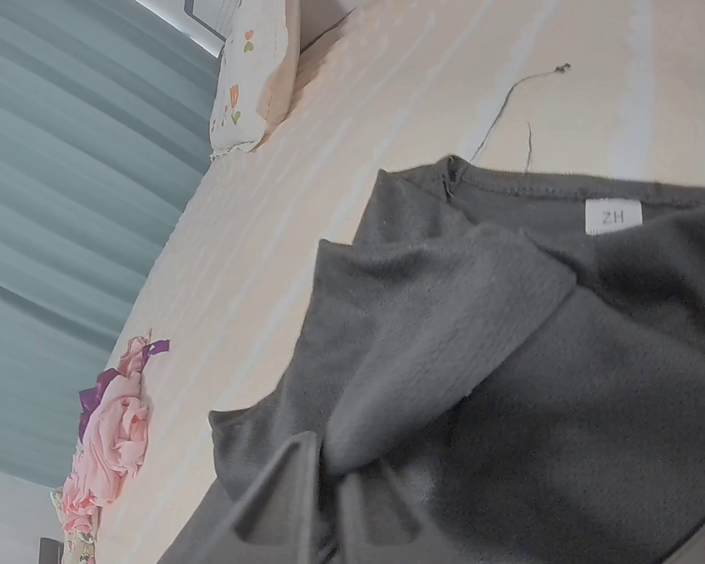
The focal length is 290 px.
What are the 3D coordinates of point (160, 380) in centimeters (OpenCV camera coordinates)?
(-25.9, 13.6, 32.9)

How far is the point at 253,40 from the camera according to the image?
413 mm

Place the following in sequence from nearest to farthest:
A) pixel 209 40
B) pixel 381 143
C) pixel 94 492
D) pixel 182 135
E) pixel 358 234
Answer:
pixel 358 234 → pixel 381 143 → pixel 94 492 → pixel 209 40 → pixel 182 135

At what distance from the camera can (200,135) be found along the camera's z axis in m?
1.211

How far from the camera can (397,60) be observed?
0.845ft

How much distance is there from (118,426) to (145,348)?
0.513ft

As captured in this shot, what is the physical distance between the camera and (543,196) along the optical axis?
0.337ft

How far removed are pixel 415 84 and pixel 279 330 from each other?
0.730 ft

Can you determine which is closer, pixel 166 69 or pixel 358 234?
pixel 358 234

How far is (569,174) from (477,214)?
0.041 meters

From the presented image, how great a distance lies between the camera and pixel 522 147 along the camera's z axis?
119 millimetres

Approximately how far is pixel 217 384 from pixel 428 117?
257mm

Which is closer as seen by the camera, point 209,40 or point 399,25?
point 399,25

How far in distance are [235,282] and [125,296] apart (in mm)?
1448

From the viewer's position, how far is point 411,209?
13.7cm

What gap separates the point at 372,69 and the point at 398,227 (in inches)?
10.51

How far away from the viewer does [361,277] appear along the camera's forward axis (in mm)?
132

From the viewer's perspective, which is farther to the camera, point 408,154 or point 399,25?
point 399,25

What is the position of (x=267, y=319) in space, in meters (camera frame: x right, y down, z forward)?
(-0.062, 0.028, 0.205)

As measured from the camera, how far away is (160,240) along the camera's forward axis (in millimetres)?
1264

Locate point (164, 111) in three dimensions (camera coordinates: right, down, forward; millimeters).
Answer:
(-870, -816, 1065)

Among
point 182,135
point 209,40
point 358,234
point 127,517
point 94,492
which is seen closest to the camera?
point 358,234

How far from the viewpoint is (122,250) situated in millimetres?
1169
